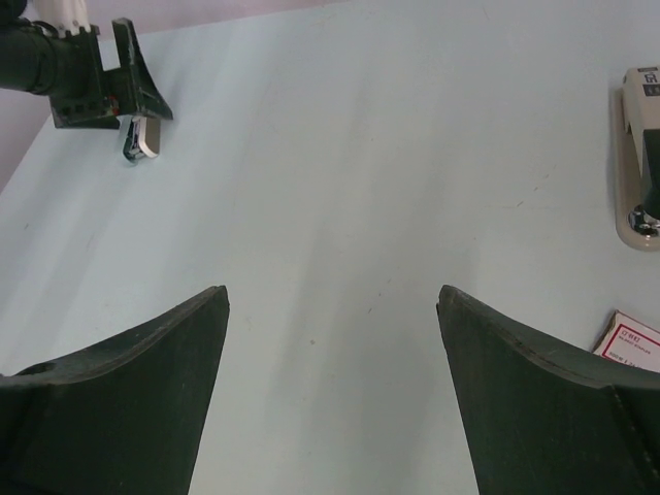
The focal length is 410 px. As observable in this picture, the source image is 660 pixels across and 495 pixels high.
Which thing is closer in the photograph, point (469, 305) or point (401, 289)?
point (469, 305)

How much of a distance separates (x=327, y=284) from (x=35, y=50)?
0.351m

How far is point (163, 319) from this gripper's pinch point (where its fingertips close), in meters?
0.060

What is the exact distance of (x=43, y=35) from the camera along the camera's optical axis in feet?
1.306

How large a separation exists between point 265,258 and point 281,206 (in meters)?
0.059

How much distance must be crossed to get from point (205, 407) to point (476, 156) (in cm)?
33.3

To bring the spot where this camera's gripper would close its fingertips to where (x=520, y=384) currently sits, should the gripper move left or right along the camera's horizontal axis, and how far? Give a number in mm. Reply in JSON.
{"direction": "right", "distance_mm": 41}

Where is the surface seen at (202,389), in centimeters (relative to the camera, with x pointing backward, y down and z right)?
(-12.1, 4.6, -3.8)

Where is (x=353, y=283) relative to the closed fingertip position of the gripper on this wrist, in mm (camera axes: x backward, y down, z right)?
(-212, 22, 24)

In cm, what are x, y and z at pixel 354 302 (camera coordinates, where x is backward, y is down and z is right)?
(-35.3, 5.6, 2.3)

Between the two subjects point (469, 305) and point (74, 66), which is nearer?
point (469, 305)

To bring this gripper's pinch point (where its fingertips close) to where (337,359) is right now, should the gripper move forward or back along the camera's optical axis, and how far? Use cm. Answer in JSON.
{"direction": "forward", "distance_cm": 18.6}

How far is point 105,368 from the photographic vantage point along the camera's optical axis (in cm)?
7.5

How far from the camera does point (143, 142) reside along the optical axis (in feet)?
1.646

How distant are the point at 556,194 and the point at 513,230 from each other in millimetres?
48

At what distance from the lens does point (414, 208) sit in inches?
14.67

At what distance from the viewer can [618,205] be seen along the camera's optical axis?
0.310 metres

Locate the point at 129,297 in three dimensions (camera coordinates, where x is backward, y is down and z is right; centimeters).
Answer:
(-44.4, 6.5, -22.0)

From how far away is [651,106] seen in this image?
29.4cm

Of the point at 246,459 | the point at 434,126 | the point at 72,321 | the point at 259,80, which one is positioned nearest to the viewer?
the point at 246,459

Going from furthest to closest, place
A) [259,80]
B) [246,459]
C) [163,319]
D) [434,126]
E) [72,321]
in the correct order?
[259,80] → [72,321] → [434,126] → [246,459] → [163,319]

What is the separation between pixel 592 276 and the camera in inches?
11.75

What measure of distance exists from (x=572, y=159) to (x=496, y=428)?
1.058 ft

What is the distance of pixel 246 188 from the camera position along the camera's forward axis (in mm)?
453

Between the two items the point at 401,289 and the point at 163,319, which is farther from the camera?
the point at 401,289

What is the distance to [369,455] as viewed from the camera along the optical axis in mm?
296

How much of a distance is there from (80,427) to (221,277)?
14.03 inches
